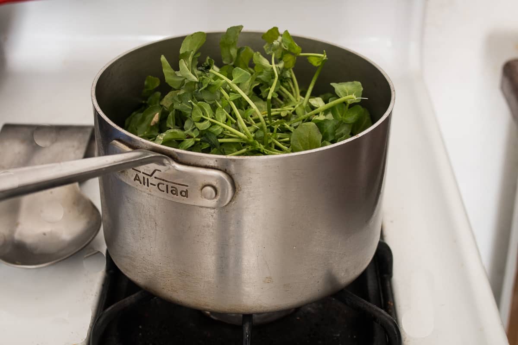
> What is the maximum extent of the pot rim? Use a full sentence.
The longest measurement of the pot rim is around 18.5 centimetres.
> In this image, which is closer: the pot rim or the gas burner at (256, 317)? Use a full sentence.
Of the pot rim and the gas burner at (256, 317), nearest the camera position is the pot rim.
> What's the distance to the leafy greens in pot from the camera position? Use a full sentence.
From the viewpoint of this photo, the leafy greens in pot is 65.3 centimetres away.
